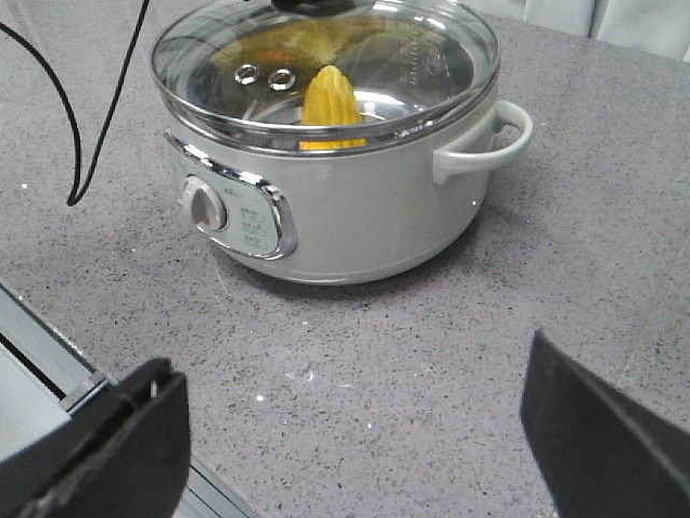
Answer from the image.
pixel 429,23 depth (from camera) ... 0.432 m
straight-line distance pixel 676,101 to pixel 252,172 ... 0.475 m
pixel 64,481 camera depth ... 0.073 m
pixel 622,20 depth ... 0.619 m
range to pixel 265,387 ... 0.356 m
range pixel 289,419 to pixel 622,20 ... 0.589 m
camera-nearest of pixel 252,172 and pixel 676,101 ... pixel 252,172
distance from camera to pixel 289,419 ... 0.340 m
